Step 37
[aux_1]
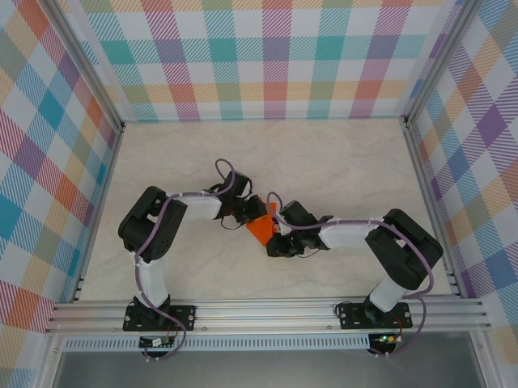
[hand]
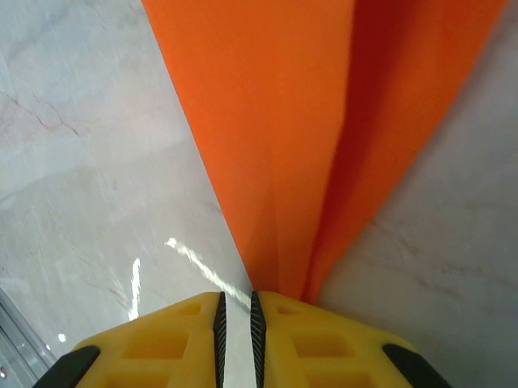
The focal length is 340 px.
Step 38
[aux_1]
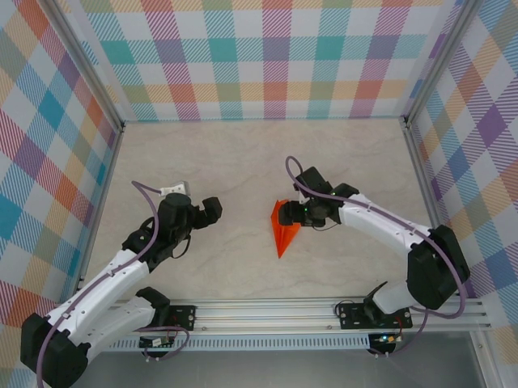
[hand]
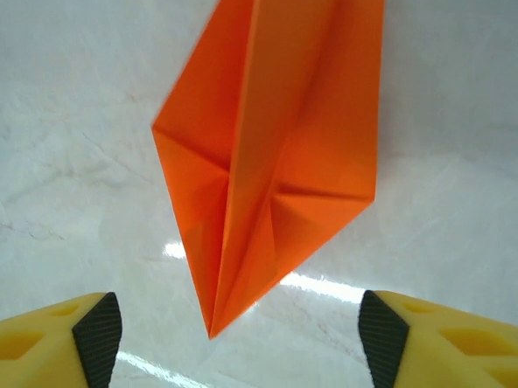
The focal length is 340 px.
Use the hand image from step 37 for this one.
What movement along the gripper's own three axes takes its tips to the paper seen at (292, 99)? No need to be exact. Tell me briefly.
About 0in to the right, 2in up and 0in forward.
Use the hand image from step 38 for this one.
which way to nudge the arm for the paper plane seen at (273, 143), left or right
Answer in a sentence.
The answer is right.
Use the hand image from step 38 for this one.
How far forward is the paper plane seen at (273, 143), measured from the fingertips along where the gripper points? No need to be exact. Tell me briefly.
3in along the approach axis.
